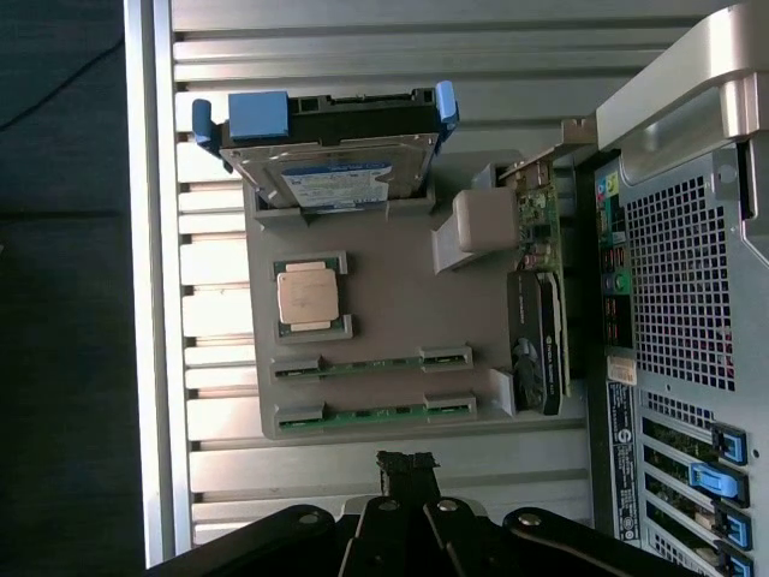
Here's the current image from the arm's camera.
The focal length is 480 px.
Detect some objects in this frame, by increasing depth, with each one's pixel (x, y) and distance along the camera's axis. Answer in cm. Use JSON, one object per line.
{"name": "hard drive", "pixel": [313, 154], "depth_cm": 22.4}
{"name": "hard drive", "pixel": [534, 298], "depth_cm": 29.6}
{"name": "CPU processor", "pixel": [308, 295], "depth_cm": 34.5}

